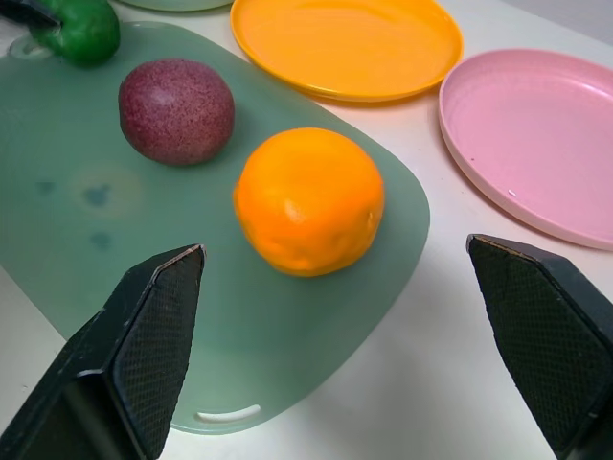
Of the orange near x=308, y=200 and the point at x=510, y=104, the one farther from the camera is the point at x=510, y=104.
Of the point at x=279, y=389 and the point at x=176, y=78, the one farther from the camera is the point at x=176, y=78.
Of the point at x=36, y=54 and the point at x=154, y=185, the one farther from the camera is the point at x=36, y=54.
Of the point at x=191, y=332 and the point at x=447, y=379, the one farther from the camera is the point at x=447, y=379.
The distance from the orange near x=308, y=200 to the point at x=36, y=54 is 27.2 cm.
